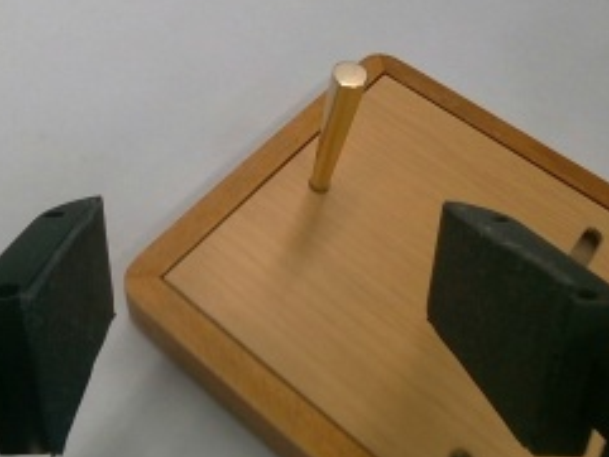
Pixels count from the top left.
Query: Which one is closer to the lens, the point at (382, 296) or the point at (64, 374), in this image?
Result: The point at (64, 374)
Query: Not the pixel distance, the real one: how far is the thin brass pin at (332, 127) from the board at (408, 329) (inches)?
Result: Around 2.0 in
Query: Camera-to-board at (408, 329) range (inches)?
Result: Around 5.3 in
Query: What is the true 3D distance from the point at (514, 66) to the point at (291, 420) (inches)?
Result: Around 7.0 in
